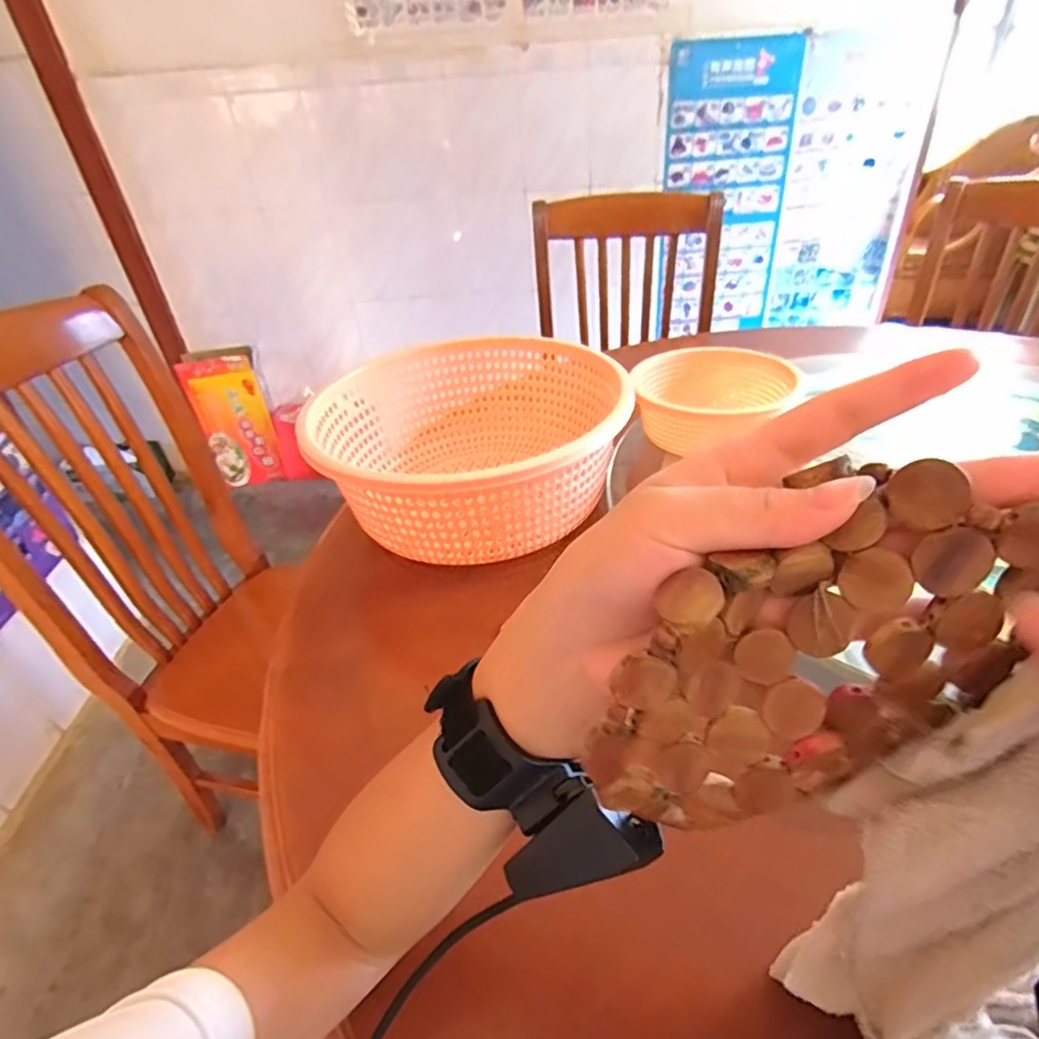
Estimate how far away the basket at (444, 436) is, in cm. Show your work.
Endpoints: (296, 424), (626, 424)
True span ≈ 34.4 cm
Span in pixels = 626 - 296 = 330 px
Focal length ≈ 620 px
Distance = focal length × true span / span in pixels = 620 × 34.4 / 330 = 64.6 cm
